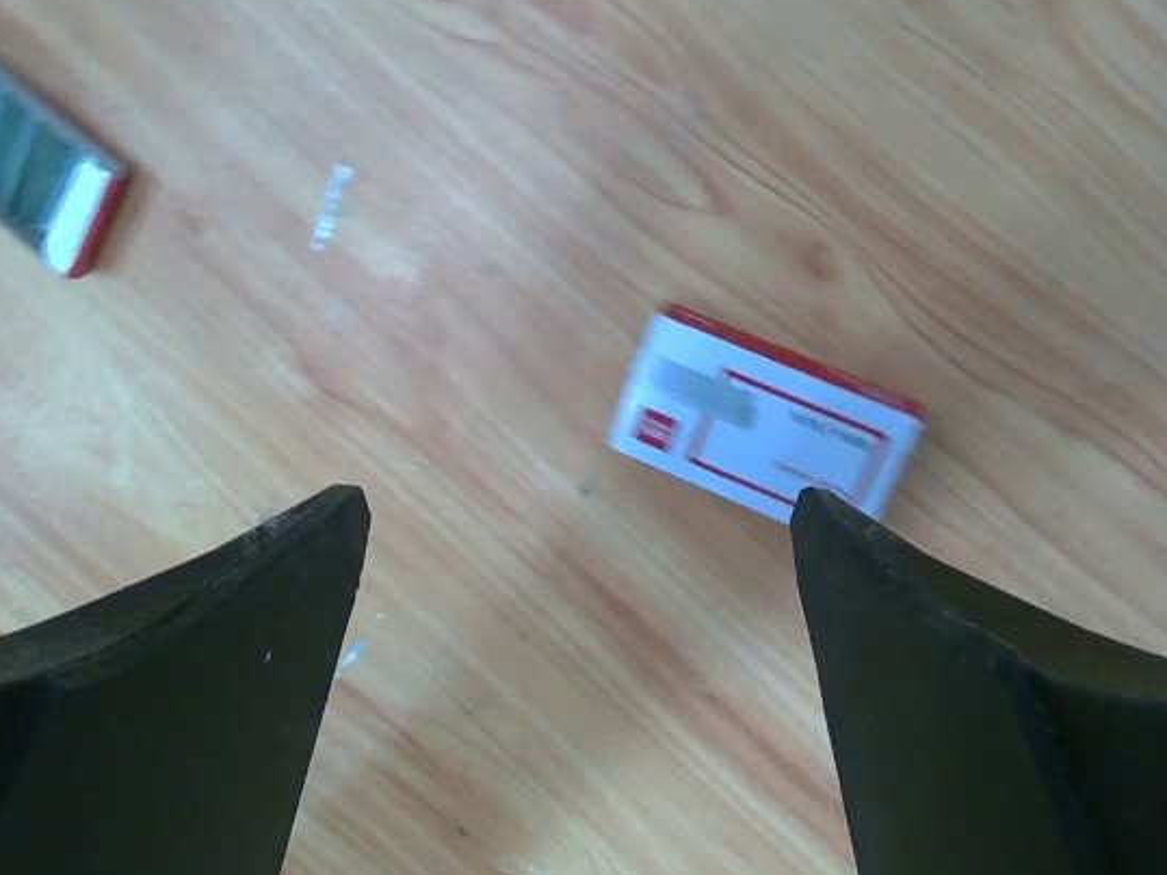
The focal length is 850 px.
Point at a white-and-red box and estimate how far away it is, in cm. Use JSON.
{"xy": [769, 438], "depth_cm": 20.9}
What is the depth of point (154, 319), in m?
0.264
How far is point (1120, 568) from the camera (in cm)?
20.6
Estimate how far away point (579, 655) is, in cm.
25.3
